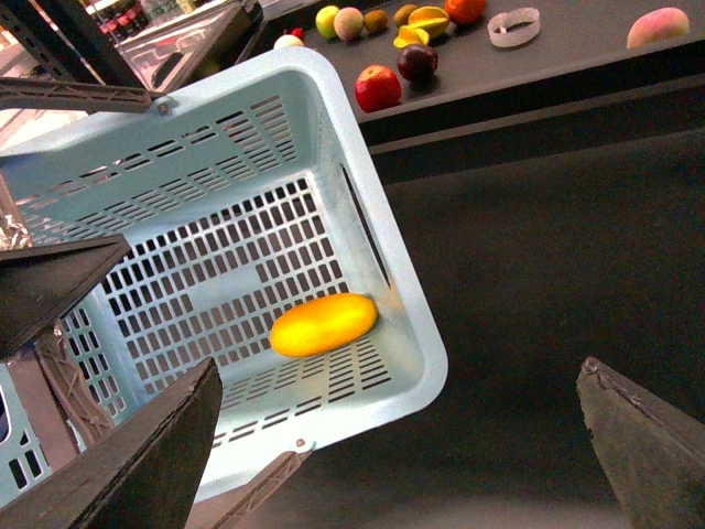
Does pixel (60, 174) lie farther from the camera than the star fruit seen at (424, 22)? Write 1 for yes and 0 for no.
0
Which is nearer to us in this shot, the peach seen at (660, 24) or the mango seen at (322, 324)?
The mango
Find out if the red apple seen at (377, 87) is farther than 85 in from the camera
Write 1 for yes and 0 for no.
0
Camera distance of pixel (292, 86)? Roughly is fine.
34 cm
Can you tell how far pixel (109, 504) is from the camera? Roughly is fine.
6 cm
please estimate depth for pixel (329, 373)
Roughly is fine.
42 cm
